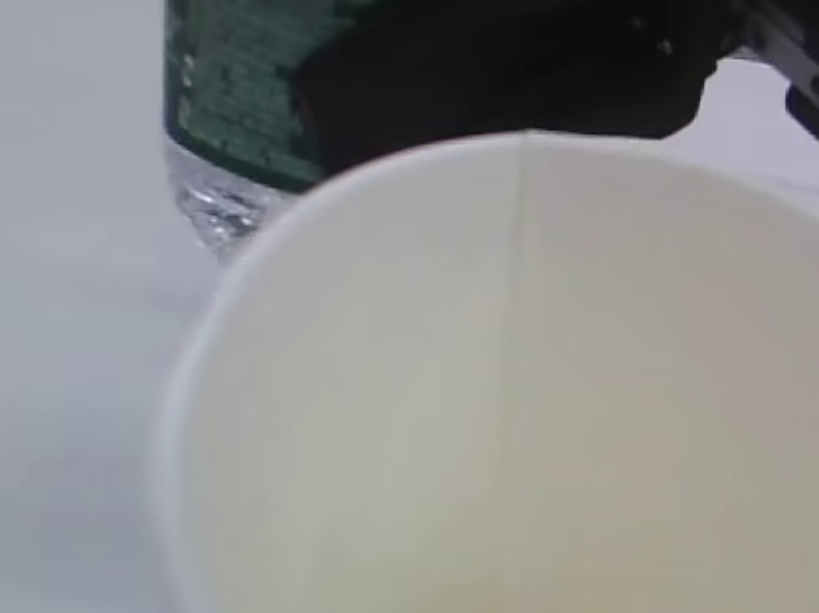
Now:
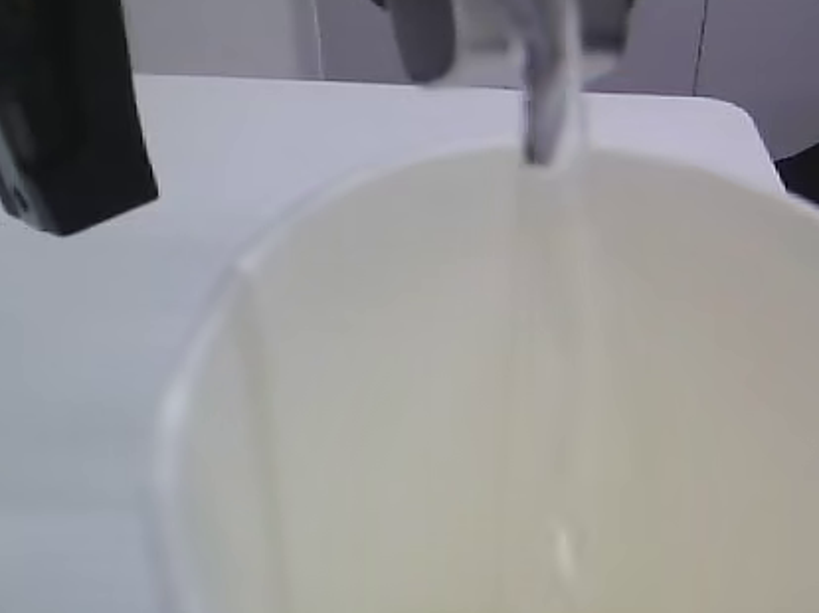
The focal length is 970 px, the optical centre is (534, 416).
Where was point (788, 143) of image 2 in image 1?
out of view
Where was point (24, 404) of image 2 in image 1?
[174, 275]
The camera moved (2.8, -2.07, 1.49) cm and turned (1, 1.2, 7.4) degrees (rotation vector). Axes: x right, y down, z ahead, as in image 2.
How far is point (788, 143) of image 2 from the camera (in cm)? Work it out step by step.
Match in image 1: out of view, so can't triangulate
Depth ≈ 203.0 cm
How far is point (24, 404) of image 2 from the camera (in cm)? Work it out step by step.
Match in image 1: (174, 275)
Lens distortion: small
Corrected for the turn = (174, 275) rotated by (-1, -1.2, -7.4) degrees = (137, 340)
Disparity in x = 137 - 24 = 113 px
Pixels from centre = 137 - 534 = -397 px
Depth = (focal length · move right - pixels from centre · move ahead) / disparity = (970 · 2.8 - (-397) · 1.49) / 113 = (2716 - (-591.53)) / 113 = 3307.53 / 113 = 29.3 cm
